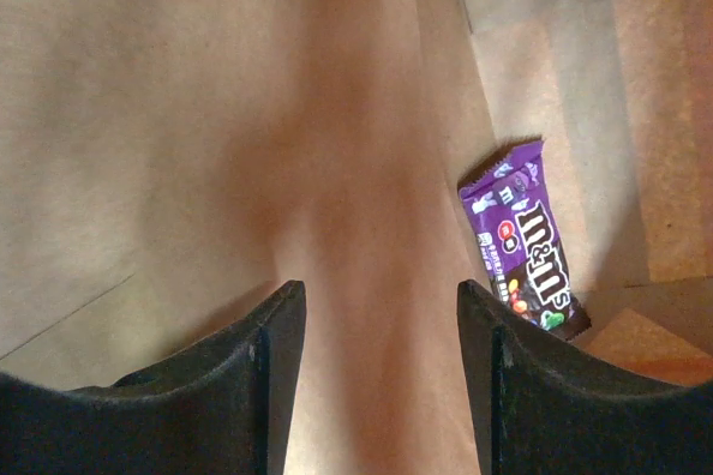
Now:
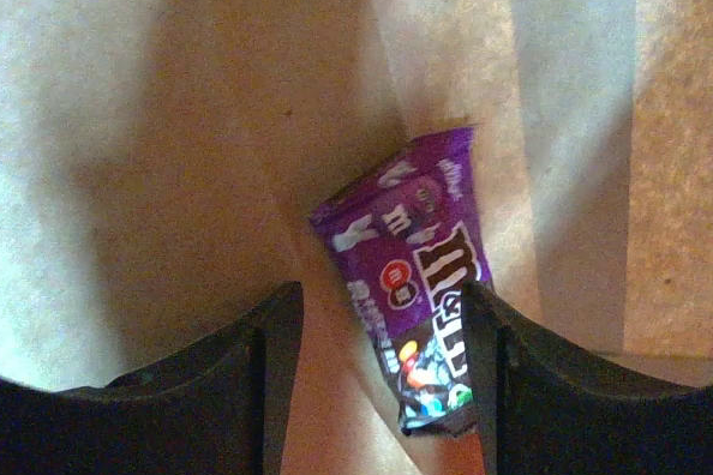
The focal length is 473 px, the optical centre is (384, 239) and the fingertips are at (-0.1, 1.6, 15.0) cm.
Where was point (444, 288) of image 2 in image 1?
[533, 242]
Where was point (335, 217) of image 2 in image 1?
[473, 193]
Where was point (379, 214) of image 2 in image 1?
[497, 191]
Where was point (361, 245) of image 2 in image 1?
[488, 209]
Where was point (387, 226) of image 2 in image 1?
[501, 198]
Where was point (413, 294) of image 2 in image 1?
[516, 244]
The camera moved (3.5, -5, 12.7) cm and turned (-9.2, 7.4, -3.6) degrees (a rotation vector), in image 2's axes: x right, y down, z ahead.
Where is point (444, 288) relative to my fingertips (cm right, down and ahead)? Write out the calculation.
In image 1: (533, 242)
Lens distortion: small
Without the rotation = (533, 242) rotated by (9.2, -7.4, 3.6) degrees = (471, 174)
Parallax in y = 174 − 288 = -114 px
Pixels from centre = 174 − 239 = -65 px
Depth = (focal length × move down − pixels from centre × move ahead) / parallax = (473 × (-5) − (-65) × 12.7) / (-114) = (-2365 − (-825.5)) / (-114) = -1539.5 / (-114) = 13.5 cm
Right of the camera = (x − centre x) × depth / focal length = (444 − 384) × 13.5 / 473 = 1.7 cm
Down from the camera = (y − centre y) × depth / focal length = (288 − 239) × 13.5 / 473 = 1.4 cm
From the fingertips = (right, down, depth) − fingertips = (1.7, 1.4, 13.5) − (-0.1, 1.6, 15.0) = (1.8, -0.2, -1.5) cm
Between the fingers? maybe
